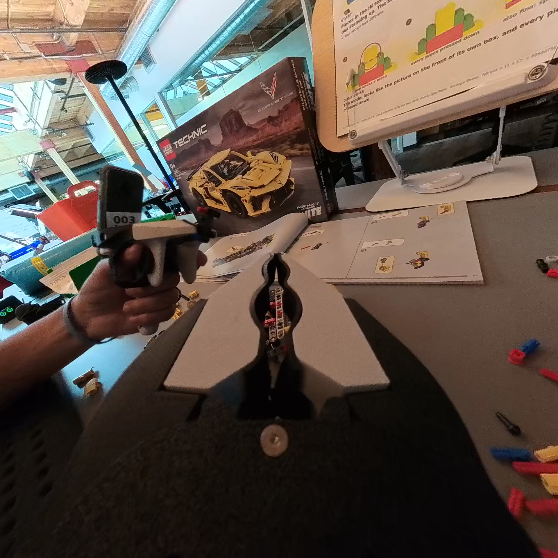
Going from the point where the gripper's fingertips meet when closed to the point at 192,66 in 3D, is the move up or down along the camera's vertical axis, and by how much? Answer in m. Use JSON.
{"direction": "up", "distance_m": 3.958}

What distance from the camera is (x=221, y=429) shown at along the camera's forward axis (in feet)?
0.168

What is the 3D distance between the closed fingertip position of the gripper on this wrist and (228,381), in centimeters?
9.8

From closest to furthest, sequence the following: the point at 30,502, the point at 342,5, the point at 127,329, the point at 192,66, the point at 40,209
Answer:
1. the point at 30,502
2. the point at 127,329
3. the point at 342,5
4. the point at 40,209
5. the point at 192,66

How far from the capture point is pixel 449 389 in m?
0.159

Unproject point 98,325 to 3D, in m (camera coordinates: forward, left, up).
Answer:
(0.269, 0.208, -0.053)

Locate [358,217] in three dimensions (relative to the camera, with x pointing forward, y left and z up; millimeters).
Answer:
(428, -145, 112)

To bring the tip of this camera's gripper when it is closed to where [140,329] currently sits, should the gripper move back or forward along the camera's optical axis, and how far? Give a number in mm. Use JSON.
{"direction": "forward", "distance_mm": 118}

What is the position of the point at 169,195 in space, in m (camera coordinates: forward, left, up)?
(1.187, 0.556, 0.425)

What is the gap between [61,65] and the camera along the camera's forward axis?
12.792 ft

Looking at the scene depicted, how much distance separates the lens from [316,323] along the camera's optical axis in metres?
0.084

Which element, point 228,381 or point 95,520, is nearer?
point 95,520

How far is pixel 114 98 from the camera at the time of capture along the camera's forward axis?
489.8 cm

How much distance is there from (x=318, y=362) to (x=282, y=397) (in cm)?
14.8

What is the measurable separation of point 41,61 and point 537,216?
6349 mm

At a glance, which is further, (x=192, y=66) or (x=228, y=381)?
(x=192, y=66)

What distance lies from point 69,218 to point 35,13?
4800 millimetres

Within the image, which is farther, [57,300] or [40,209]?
[40,209]

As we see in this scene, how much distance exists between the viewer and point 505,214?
0.947 ft

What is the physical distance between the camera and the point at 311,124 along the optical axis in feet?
1.328

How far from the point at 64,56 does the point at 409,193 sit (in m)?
6.104

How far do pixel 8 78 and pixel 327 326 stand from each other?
6125 mm

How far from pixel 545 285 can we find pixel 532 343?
0.240ft

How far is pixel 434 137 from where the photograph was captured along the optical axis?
118.32 inches

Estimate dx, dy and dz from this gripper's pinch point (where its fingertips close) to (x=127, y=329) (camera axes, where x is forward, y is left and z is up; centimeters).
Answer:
(12.5, 17.8, -7.4)

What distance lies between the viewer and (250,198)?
0.525m

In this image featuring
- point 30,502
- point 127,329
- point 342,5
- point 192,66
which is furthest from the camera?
point 192,66
